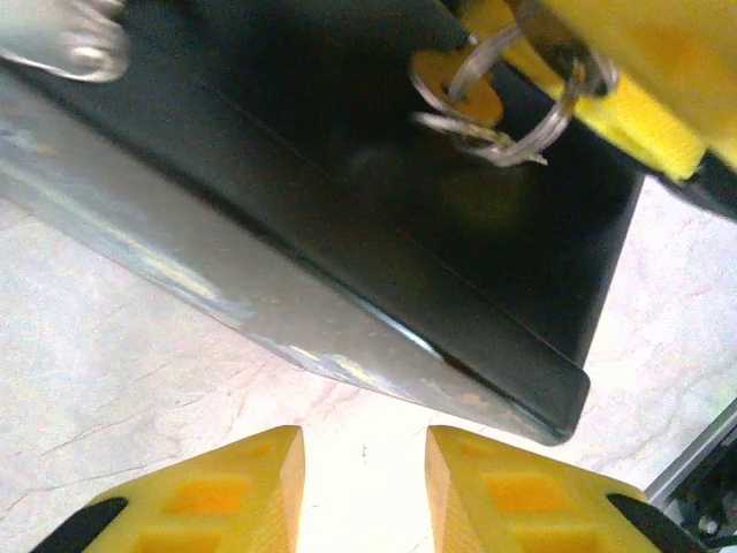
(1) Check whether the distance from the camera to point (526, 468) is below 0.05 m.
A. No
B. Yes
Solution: A.
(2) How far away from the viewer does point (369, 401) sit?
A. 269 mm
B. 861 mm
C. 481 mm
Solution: A.
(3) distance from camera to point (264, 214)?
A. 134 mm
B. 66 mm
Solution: B.
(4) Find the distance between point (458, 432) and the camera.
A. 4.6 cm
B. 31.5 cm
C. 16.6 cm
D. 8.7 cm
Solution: D.
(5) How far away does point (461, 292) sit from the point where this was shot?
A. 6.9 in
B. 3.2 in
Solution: B.
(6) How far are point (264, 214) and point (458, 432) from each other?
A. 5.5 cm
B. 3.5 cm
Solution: A.
